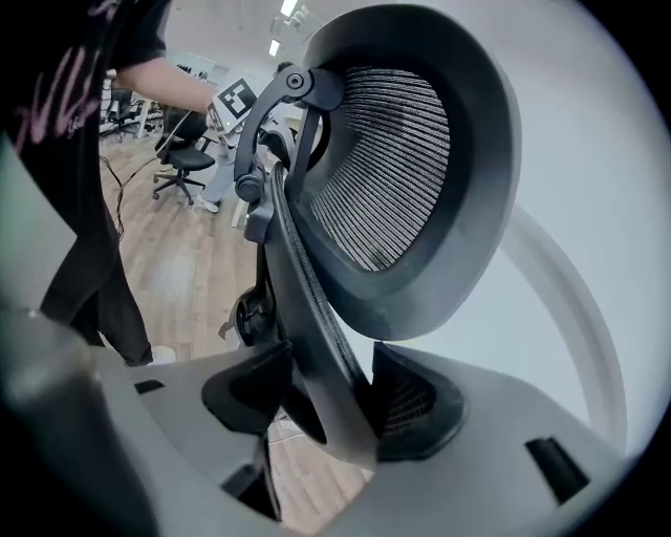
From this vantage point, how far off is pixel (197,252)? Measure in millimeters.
1014 millimeters
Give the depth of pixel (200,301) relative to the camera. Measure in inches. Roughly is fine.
33 inches
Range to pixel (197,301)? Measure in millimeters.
822 millimeters
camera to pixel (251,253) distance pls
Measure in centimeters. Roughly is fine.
136 centimeters
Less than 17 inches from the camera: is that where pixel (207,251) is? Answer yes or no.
No
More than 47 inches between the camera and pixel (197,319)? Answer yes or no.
No
